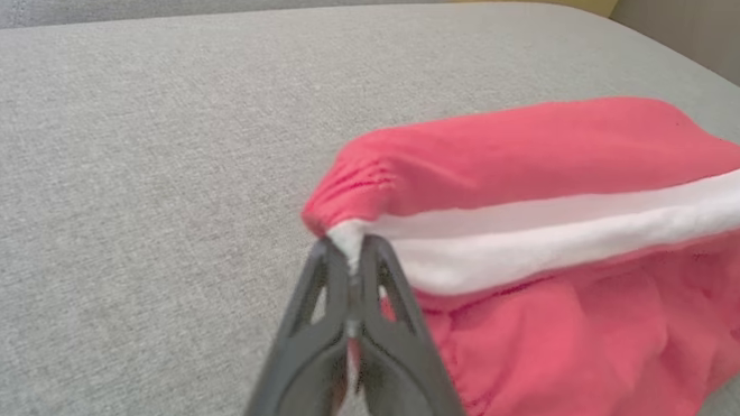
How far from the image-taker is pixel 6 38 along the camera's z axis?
0.289m

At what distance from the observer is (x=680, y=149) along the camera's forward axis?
0.182 metres

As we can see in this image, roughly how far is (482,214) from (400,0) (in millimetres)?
621

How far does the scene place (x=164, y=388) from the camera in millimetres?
159

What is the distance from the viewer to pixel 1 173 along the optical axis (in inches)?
8.08

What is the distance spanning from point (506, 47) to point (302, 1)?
0.849 feet

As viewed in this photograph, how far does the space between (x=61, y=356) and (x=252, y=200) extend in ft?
0.306

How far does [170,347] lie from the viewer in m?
0.169

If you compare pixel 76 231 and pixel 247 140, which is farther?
pixel 247 140

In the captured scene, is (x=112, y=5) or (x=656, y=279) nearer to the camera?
(x=656, y=279)

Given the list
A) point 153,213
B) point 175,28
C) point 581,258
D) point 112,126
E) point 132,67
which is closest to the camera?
point 581,258

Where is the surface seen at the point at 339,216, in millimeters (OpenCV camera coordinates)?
(-6, 2, 108)

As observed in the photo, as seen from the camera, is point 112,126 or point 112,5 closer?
point 112,126

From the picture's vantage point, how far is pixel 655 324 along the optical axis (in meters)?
0.163

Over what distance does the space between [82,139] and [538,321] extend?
0.201 metres

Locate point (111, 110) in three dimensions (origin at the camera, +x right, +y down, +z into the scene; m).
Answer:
(-0.122, -0.046, 0.253)

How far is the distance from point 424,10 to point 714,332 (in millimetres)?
368

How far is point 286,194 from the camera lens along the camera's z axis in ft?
0.768

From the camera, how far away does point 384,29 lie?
0.417 metres

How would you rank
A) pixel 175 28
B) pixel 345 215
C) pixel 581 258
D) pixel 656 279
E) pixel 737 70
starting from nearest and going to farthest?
pixel 345 215 → pixel 581 258 → pixel 656 279 → pixel 175 28 → pixel 737 70

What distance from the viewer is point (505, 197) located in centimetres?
13.6

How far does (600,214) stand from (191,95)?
0.207 meters

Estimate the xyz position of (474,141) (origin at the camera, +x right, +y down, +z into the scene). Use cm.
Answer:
(2.5, -1.6, 13.1)
